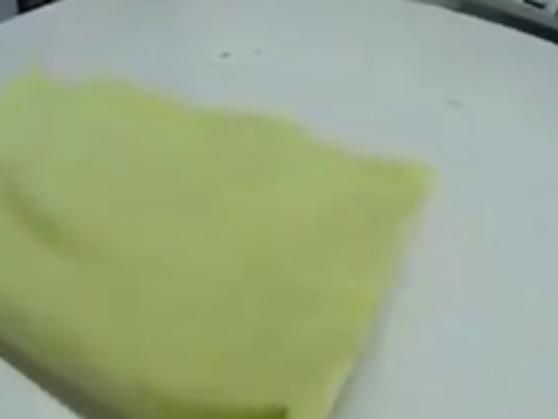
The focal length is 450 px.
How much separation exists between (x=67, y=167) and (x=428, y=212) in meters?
0.207

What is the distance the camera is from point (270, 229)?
0.202m

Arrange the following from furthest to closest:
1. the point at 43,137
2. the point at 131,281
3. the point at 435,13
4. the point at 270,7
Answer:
the point at 435,13 → the point at 270,7 → the point at 43,137 → the point at 131,281

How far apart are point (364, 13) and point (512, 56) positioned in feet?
0.786

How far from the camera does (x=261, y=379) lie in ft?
0.447

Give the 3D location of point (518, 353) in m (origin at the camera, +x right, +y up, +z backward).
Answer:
(0.105, -0.061, -0.170)

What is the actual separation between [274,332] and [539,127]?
35.6 centimetres

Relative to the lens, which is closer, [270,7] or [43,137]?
[43,137]

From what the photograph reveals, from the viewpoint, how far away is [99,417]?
13.4cm

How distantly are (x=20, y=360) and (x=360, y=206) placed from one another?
0.566ft

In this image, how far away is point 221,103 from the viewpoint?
34.2 cm

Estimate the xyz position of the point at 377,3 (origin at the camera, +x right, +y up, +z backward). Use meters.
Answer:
(0.181, 0.384, -0.762)

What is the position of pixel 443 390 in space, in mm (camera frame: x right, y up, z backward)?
(64, -69, -156)

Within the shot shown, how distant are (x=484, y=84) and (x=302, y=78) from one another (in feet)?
0.693

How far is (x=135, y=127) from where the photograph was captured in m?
0.284

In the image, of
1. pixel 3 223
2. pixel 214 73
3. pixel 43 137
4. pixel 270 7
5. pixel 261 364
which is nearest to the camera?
pixel 261 364

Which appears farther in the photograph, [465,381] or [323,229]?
[323,229]

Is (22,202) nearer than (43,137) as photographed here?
Yes

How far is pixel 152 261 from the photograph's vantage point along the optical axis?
7.04 inches

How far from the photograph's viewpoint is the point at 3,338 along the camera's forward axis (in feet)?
0.498

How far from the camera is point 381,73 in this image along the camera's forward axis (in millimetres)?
429

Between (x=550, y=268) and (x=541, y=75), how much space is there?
1.437ft

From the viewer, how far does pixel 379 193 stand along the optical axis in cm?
24.0
